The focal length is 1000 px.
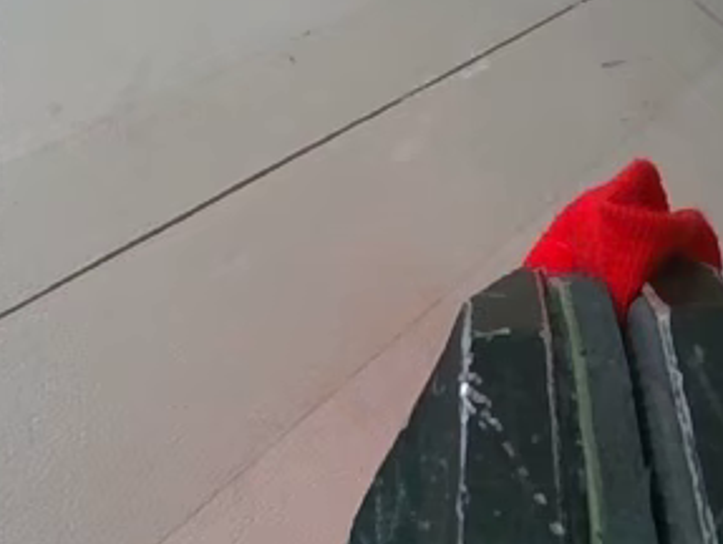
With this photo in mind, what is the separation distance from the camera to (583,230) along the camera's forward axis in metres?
0.086

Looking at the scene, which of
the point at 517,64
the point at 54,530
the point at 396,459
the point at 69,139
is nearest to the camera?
the point at 396,459

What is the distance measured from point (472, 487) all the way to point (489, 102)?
0.142 meters

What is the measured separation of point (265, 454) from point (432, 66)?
0.094 meters

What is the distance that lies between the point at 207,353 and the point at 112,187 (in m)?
0.030

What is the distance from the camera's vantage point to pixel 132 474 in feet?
0.399

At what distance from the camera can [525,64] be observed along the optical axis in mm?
207

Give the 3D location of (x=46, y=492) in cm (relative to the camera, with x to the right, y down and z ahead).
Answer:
(-3.5, 2.4, 11.7)

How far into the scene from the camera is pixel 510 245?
0.174 metres

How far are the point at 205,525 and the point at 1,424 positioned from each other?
26 millimetres

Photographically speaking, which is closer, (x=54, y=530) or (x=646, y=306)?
(x=646, y=306)

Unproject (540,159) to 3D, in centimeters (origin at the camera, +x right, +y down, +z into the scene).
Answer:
(3.5, -2.2, 19.1)

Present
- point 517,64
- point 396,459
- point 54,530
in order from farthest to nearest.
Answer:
1. point 517,64
2. point 54,530
3. point 396,459

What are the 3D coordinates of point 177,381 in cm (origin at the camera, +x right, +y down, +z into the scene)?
(-2.3, 1.4, 13.2)

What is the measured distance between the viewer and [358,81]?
0.183m

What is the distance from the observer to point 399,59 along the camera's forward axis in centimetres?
19.1

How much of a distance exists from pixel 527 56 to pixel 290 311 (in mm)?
93

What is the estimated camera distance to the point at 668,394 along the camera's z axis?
6.7cm

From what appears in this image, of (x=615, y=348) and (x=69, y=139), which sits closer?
(x=615, y=348)

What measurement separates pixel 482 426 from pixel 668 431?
13 mm

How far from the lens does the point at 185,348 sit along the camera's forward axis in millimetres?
135

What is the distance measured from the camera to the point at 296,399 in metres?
0.137

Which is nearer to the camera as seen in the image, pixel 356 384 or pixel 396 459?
pixel 396 459
